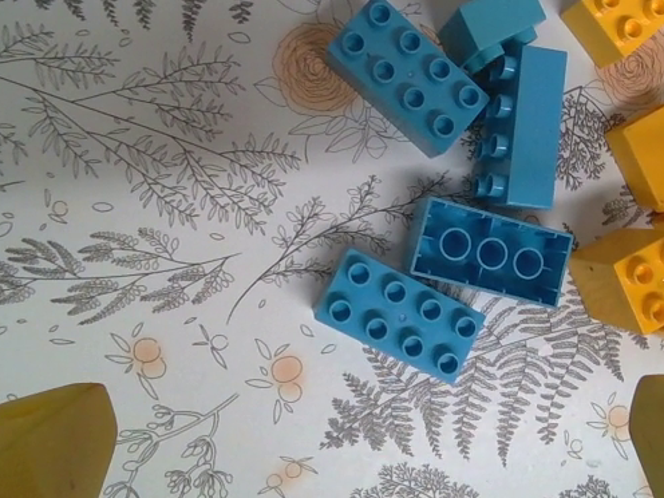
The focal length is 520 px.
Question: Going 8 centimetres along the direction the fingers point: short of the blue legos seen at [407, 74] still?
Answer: yes

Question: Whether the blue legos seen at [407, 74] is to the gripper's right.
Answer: yes

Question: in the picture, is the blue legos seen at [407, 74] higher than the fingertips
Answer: yes

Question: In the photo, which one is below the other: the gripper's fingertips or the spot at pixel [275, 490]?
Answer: the spot at pixel [275, 490]

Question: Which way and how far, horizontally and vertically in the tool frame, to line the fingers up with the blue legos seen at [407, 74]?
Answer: 1.6 centimetres to the right, then 3.0 centimetres up

